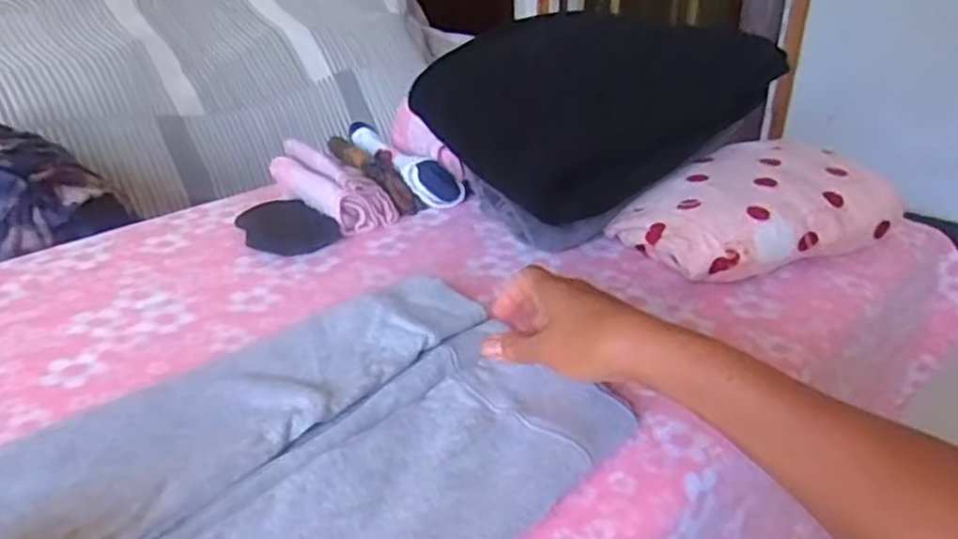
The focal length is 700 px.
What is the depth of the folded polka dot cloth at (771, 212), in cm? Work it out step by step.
Edge pixels: (622, 244), (881, 177)
Physical size ~ 25.3 cm
Size in the image = sqrt((881 - 622)**2 + (244 - 177)**2) = 268 px
Distance from the camera = focal length * physical size / size in the image = 700 * 25.3 / 268 = 66.1 cm
